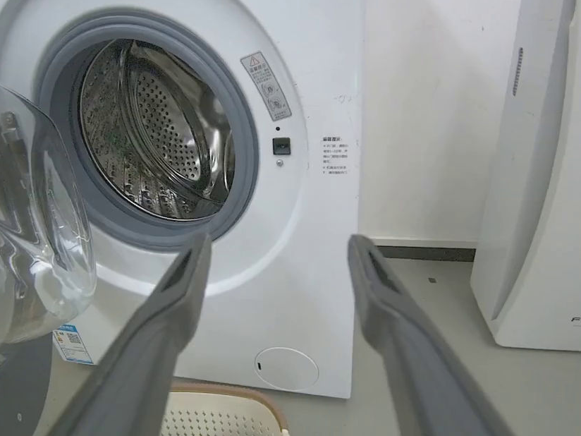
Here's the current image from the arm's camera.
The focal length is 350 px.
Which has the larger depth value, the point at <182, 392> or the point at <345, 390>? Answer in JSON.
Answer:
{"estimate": "point at <345, 390>"}
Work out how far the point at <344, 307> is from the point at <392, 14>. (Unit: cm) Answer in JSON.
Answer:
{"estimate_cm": 65.0}
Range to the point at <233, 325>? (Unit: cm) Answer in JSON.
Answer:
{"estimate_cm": 57.1}
